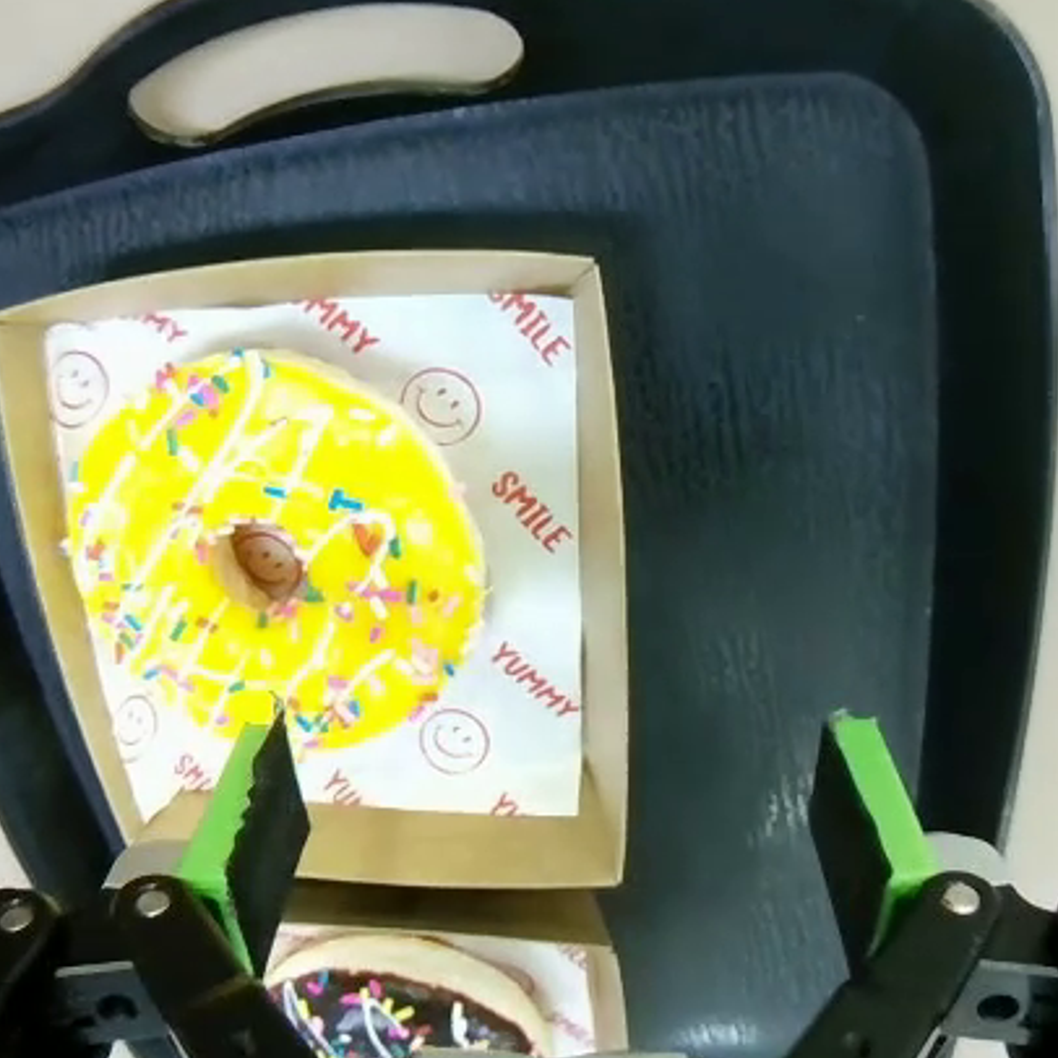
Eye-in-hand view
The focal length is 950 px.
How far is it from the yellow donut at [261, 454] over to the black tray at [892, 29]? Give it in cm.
15.3 cm.
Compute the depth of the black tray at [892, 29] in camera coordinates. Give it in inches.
6.4 in.
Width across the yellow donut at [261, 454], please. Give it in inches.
3.7 in.
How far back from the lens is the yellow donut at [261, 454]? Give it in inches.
7.3 in.
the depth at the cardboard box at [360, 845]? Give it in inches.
8.9 in.
